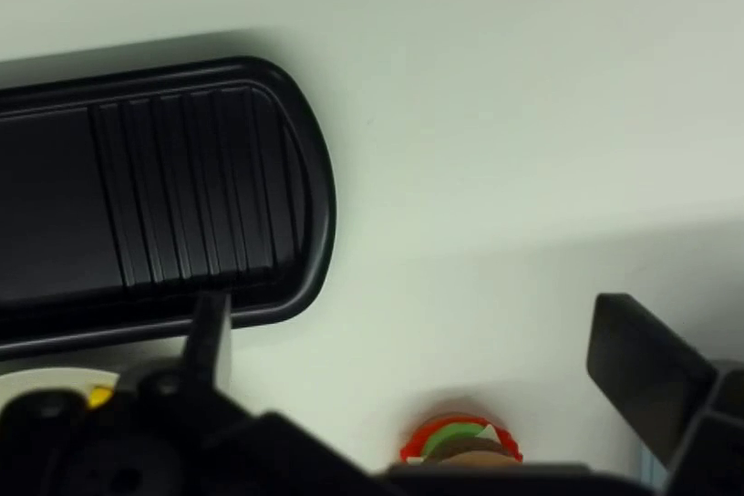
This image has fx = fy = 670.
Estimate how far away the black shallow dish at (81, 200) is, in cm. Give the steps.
Physical span ≈ 15.1 cm
Opposite edges: (85, 79), (120, 342)
Apparent span = √((120 - 85)² + (342 - 79)²) = 265 px
Depth = focal length × physical span / apparent span = 670 × 15.1 / 265 = 38.2 cm
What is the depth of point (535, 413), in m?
0.442
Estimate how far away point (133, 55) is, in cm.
38.0
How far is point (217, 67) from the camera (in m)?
0.365
